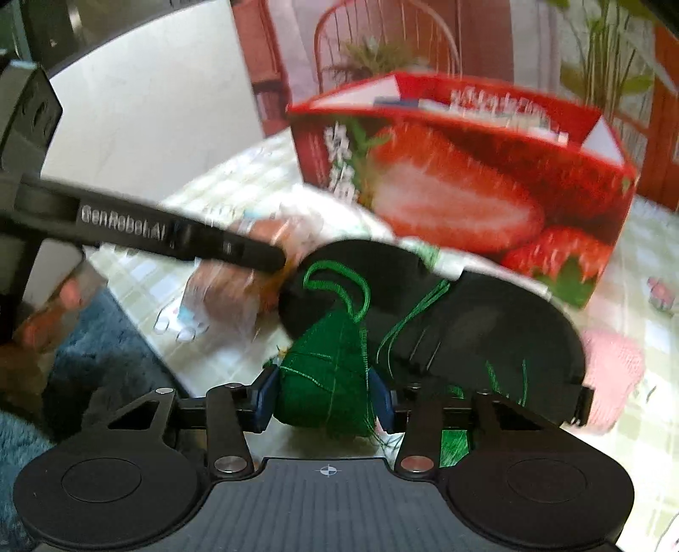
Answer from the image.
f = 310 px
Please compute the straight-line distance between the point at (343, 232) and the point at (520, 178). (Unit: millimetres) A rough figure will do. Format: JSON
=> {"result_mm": 151}
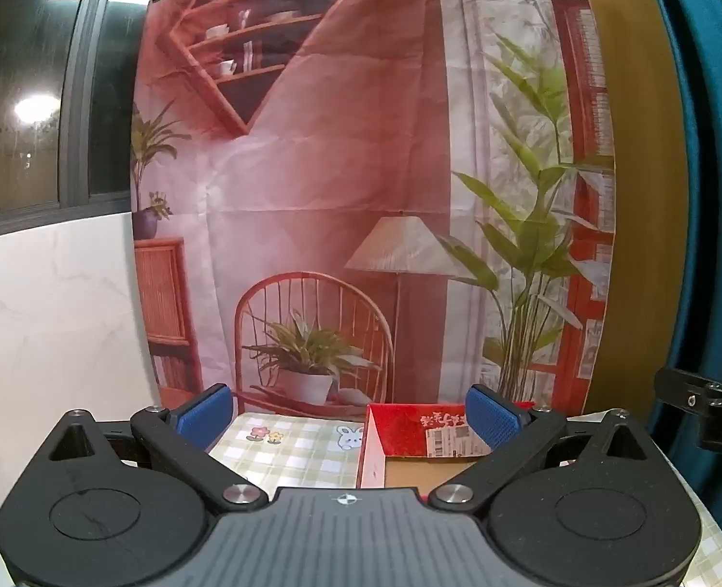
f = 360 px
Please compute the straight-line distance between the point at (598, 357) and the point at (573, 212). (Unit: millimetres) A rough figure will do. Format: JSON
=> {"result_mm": 362}
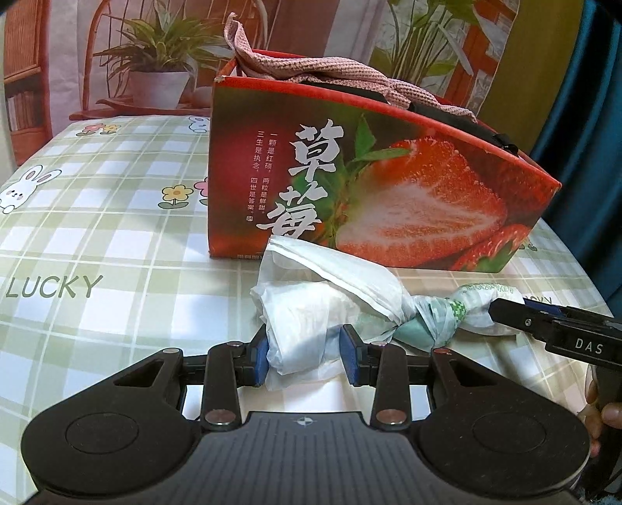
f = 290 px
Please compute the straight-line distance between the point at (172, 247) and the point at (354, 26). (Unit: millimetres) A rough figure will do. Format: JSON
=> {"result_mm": 538}
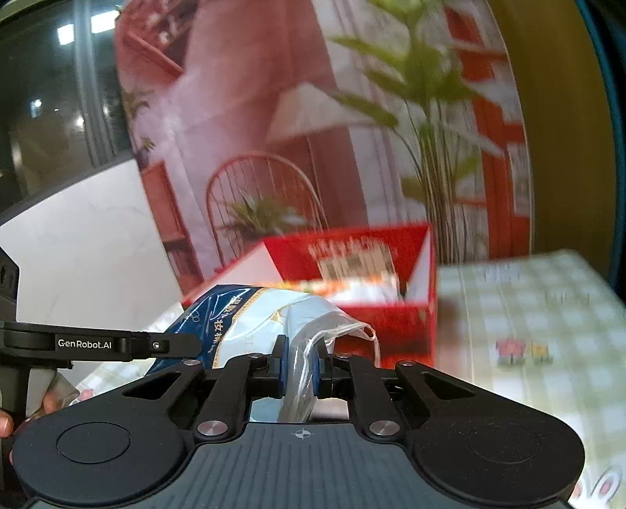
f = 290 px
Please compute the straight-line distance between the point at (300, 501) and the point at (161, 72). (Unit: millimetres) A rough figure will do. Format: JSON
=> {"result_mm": 1127}
